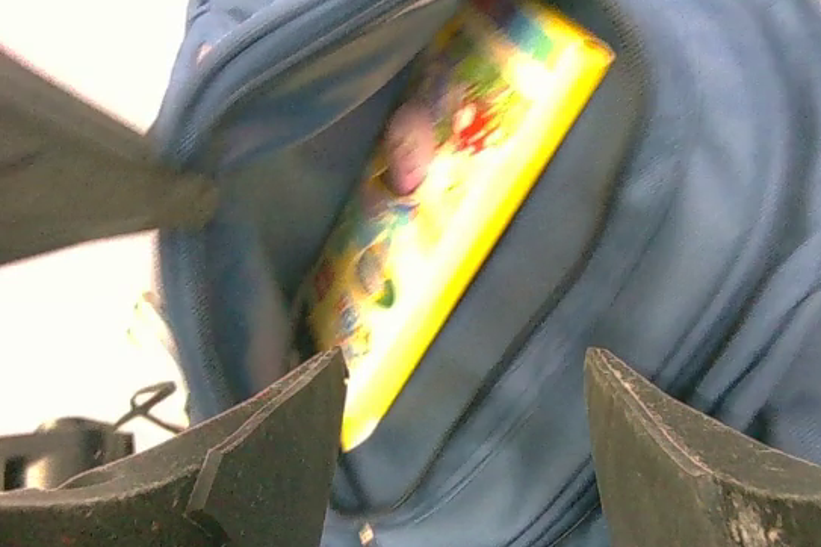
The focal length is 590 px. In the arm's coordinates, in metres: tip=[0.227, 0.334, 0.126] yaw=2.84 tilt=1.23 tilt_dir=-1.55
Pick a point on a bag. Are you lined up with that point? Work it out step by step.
Bag: pixel (714, 231)
Going straight down, the gripper lands at: (546, 375)
Offset right in the image ~ 0.046 m
Offset up in the image ~ 0.038 m
Image right, in the arm's axes = (cos(yaw), sin(yaw)) = (cos(2.84), sin(2.84)) = (-0.955, 0.297)
Image up, in the arm's axes = (-sin(yaw), cos(yaw)) = (-0.297, -0.955)
Move = offset right * image right + offset up * image up = 0.046 * (-0.955, 0.297) + 0.038 * (-0.297, -0.955) = (-0.055, -0.023) m
New position = tip + move = (0.227, 0.334) + (-0.055, -0.023) = (0.172, 0.311) m
Distance to move = sqrt((-0.055)**2 + (-0.023)**2) = 0.060 m
Lined up (within 0.02 m)? 0.060 >= 0.02, so no
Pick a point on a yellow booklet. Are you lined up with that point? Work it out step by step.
Yellow booklet: pixel (505, 79)
Going straight down, the gripper lands at: (546, 375)
Offset right in the image ~ -0.006 m
Offset up in the image ~ 0.098 m
Image right, in the arm's axes = (cos(yaw), sin(yaw)) = (cos(2.84), sin(2.84)) = (-0.955, 0.297)
Image up, in the arm's axes = (-sin(yaw), cos(yaw)) = (-0.297, -0.955)
Move = offset right * image right + offset up * image up = -0.006 * (-0.955, 0.297) + 0.098 * (-0.297, -0.955) = (-0.023, -0.095) m
New position = tip + move = (0.227, 0.334) + (-0.023, -0.095) = (0.204, 0.239) m
Distance to move = sqrt((-0.023)**2 + (-0.095)**2) = 0.098 m
Lined up (within 0.02 m)? 0.098 >= 0.02, so no
